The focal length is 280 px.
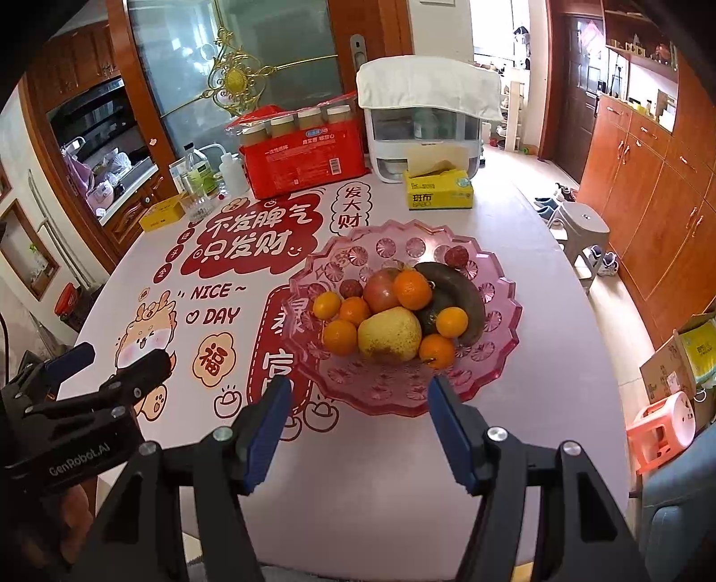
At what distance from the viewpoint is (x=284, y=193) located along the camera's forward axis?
62.0 centimetres

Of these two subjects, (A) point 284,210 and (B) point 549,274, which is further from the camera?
(A) point 284,210

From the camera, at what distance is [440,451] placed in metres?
0.256

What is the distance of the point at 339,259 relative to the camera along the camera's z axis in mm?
377

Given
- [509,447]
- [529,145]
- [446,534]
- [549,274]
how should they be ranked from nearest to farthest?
[509,447]
[446,534]
[549,274]
[529,145]

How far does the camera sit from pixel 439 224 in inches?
18.80

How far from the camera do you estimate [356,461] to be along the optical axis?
26.1 cm

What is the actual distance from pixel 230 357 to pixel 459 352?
12.11 inches

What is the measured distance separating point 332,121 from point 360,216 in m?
0.257

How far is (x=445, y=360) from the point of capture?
0.896 feet

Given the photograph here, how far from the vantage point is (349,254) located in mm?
382

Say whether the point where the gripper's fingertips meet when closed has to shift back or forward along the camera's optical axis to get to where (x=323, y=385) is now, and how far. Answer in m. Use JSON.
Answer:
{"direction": "forward", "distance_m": 0.119}

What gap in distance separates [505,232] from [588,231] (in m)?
0.919

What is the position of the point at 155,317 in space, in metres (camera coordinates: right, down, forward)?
(-0.401, 0.018, 0.432)

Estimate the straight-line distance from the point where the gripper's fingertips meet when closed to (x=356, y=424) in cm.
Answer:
18.3

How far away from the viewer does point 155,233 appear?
2.169 ft

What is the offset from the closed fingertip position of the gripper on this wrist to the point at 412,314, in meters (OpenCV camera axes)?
(0.056, -0.030, 0.157)

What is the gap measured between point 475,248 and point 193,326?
45.8 centimetres

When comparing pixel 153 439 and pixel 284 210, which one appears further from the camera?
pixel 284 210

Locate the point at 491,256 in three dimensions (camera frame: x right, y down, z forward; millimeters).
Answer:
(170, -66, 318)

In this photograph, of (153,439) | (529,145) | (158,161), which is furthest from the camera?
(529,145)

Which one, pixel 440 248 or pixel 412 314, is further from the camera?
pixel 440 248

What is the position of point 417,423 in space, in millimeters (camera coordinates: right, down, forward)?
(65, 127, 279)

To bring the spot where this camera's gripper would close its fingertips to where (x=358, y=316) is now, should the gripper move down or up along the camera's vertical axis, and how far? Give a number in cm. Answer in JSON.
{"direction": "up", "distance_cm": 2.7}

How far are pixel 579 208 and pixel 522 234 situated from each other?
1.052m

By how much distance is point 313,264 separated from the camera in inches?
14.08

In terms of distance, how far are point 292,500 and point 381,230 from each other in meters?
0.368
